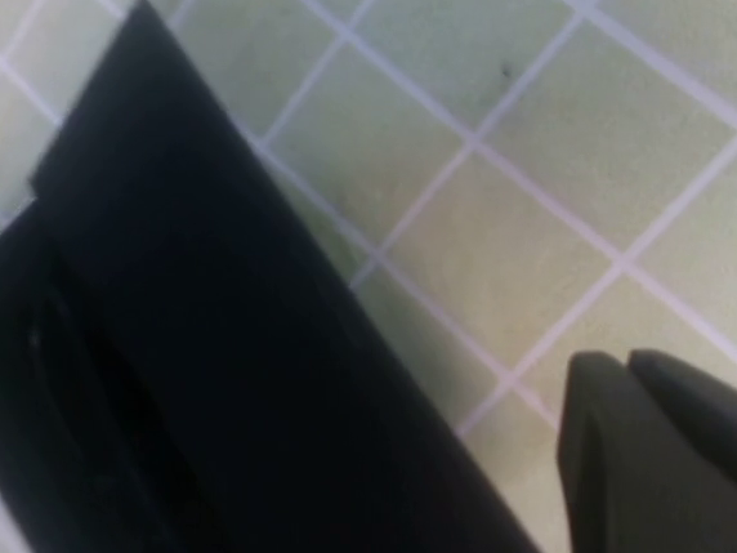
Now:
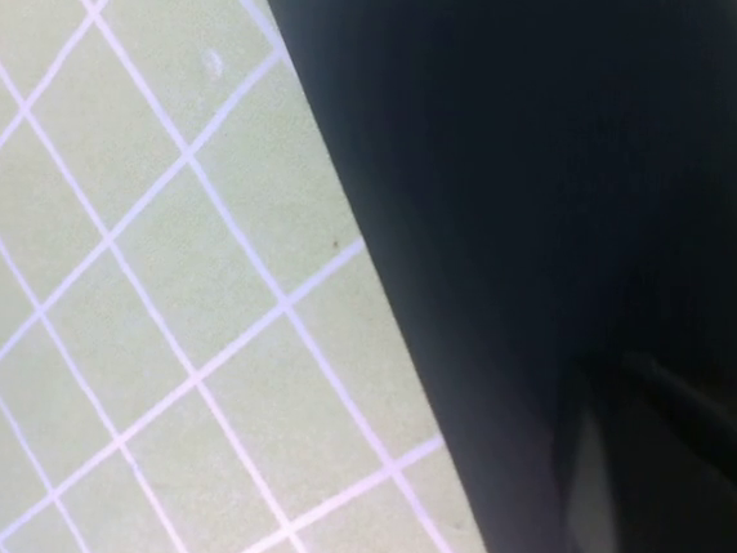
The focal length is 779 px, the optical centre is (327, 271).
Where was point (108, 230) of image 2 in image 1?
out of view
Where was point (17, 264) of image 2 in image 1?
out of view
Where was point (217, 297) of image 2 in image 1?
out of view
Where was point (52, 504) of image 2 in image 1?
out of view
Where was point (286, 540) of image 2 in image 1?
out of view
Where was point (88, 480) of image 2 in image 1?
out of view
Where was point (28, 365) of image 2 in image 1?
out of view
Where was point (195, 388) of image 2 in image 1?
out of view
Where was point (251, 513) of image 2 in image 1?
out of view
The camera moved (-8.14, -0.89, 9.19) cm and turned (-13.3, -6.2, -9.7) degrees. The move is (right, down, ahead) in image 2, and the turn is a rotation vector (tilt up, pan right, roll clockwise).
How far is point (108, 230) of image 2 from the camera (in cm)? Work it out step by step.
Same point in image 1: out of view, so can't triangulate
Depth by eye ≈ 22.5 cm
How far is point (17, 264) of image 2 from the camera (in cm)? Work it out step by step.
Same point in image 1: out of view, so can't triangulate
Depth by eye ≈ 24.6 cm
